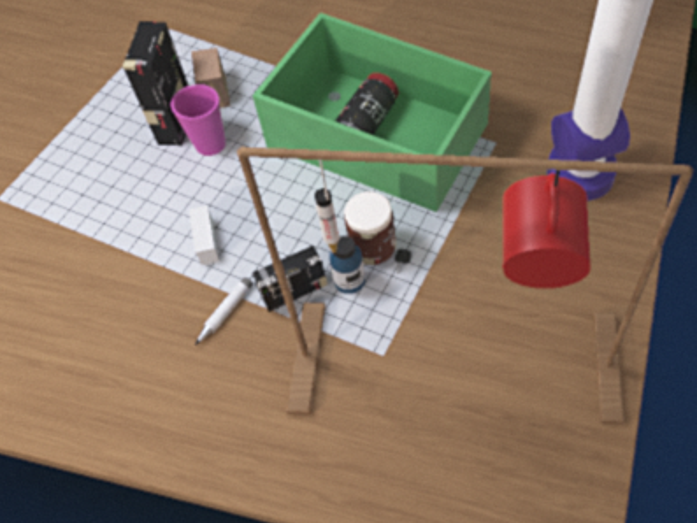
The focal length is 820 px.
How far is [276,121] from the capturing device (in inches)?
50.01

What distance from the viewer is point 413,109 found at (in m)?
1.360

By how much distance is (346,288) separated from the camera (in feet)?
3.866

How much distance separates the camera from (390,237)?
3.841ft

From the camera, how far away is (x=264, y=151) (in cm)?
76.2

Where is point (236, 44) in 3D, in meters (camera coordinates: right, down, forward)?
(-0.194, -0.381, 1.476)

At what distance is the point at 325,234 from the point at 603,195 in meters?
0.560

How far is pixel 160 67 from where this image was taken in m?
1.251

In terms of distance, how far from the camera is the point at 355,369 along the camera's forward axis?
1.130 m

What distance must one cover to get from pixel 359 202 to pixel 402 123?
0.826 ft

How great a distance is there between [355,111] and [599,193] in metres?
0.401

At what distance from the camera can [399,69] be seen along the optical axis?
1.328 meters

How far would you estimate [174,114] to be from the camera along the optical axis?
1.319 metres

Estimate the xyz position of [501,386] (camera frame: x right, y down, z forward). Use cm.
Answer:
(20.5, 16.9, 109.4)

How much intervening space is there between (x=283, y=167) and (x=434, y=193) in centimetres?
25.7

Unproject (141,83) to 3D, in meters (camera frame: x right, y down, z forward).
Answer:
(-0.295, -0.259, 1.245)
